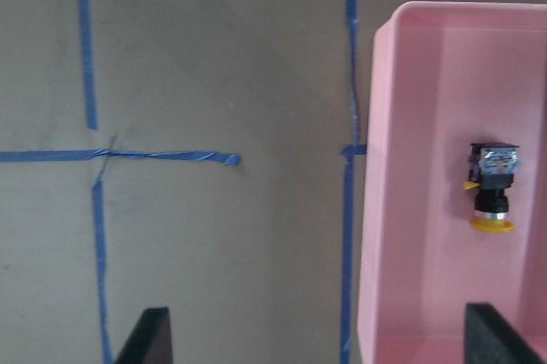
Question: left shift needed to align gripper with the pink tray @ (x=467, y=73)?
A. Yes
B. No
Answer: B.

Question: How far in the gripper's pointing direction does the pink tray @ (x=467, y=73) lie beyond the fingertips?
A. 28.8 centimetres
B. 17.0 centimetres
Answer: A.

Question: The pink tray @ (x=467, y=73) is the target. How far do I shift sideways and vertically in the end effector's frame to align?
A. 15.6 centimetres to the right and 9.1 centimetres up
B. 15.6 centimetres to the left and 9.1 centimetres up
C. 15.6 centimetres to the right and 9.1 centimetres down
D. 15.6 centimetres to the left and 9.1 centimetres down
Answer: A.

